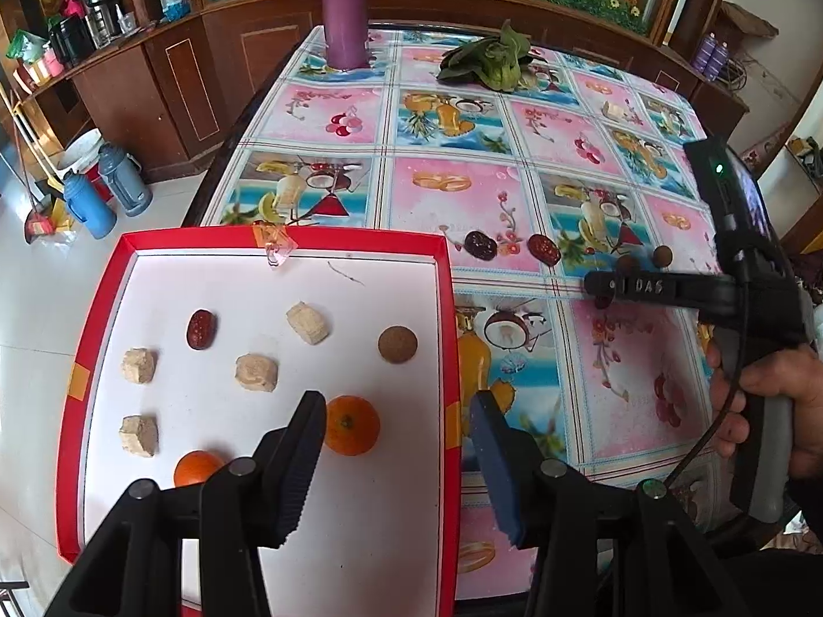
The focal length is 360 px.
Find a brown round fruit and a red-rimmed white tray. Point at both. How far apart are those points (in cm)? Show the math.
Brown round fruit: at (397, 344), depth: about 20.9 cm
Red-rimmed white tray: at (452, 335), depth: about 20.6 cm
Difference in the image plane: about 3.3 cm
Depth difference = 20.9 - 20.6 = 0.3 cm
Total distance = sqrt(difference in the image plane^2 + depth difference^2) = sqrt(3.3^2 + 0.3^2) = 3.3 cm
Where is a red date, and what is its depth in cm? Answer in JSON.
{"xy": [202, 330], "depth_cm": 20.6}
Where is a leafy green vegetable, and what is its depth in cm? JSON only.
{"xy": [484, 60], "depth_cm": 36.5}
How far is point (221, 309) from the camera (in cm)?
22.8
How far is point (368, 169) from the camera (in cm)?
31.5
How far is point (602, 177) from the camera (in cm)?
33.1
